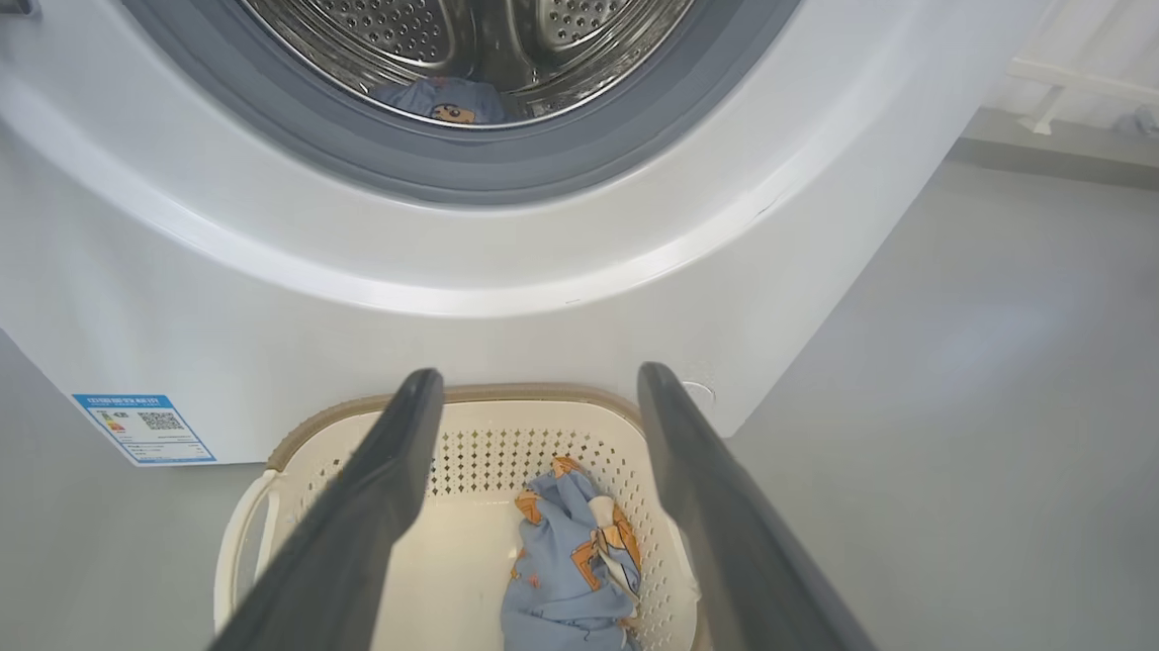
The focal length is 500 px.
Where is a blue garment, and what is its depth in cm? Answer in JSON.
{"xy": [564, 609], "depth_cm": 33.6}
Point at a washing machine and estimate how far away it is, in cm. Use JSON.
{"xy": [258, 242], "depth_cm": 28.2}
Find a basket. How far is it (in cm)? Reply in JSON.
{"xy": [510, 424], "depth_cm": 41.4}
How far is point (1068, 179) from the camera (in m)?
1.12
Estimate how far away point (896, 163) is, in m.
0.29
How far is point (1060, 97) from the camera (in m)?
1.09
